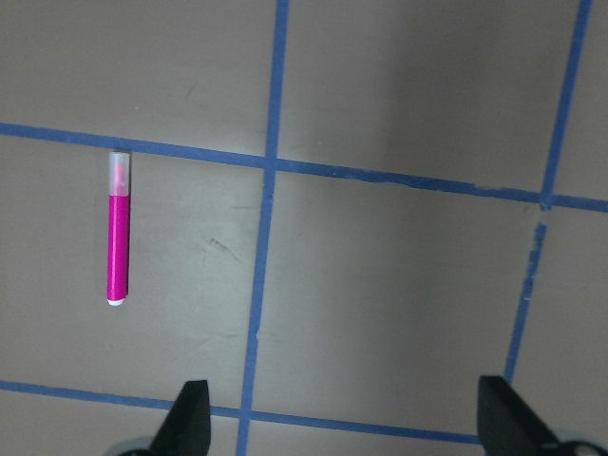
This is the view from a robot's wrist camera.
- Estimate the distance between the camera and point 260,65. Answer in millimetres. No need to be exact.
- 361mm
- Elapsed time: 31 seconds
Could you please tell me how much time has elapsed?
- 31 seconds
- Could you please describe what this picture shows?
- A bright pink, pen-like stick with a pale end lies on a grey surface marked with a grid of blue lines, with dark gripper fingertips at the bottom edge.
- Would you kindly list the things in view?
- Pink pen-like stick, blue grid lines, grey surface, dark gripper fingertips
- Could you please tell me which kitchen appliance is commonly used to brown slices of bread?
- A toaster
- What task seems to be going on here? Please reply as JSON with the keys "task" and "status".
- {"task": "possibly picking up the pink stick-like object", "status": "not grasped"}
